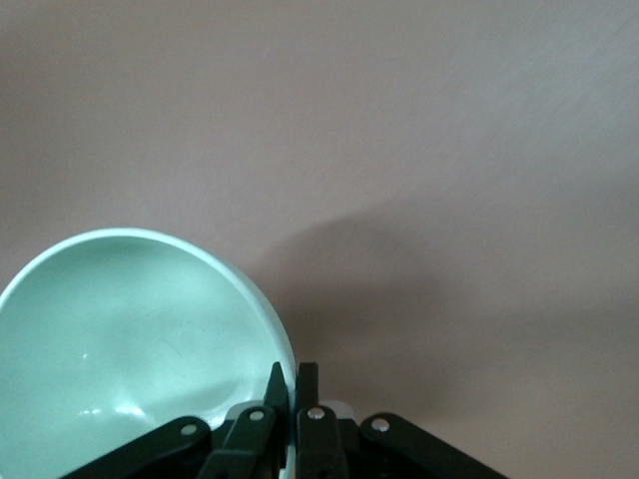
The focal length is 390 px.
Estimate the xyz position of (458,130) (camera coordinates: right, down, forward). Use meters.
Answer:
(0.078, -0.063, 0.219)

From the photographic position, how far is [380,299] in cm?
23.8

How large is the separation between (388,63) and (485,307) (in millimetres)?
154

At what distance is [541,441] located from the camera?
8.76 inches

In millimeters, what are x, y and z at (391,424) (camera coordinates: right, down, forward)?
(20, 52, 108)

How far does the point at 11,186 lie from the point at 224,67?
195mm

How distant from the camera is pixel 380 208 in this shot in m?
0.233

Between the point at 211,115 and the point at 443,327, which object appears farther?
the point at 211,115

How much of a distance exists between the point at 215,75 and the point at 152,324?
164mm

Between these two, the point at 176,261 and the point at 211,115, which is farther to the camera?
the point at 211,115

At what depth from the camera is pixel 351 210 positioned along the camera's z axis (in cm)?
23.7

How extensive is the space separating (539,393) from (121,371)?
0.226 metres

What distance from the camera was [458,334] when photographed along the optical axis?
229 mm

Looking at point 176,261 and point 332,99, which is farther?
point 332,99

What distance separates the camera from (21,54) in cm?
28.3

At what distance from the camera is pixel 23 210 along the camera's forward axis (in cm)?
29.3

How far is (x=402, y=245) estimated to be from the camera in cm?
23.2

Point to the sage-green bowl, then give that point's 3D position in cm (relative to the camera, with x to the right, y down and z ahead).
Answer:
[131,329], at (-8.9, 4.1, 17.9)
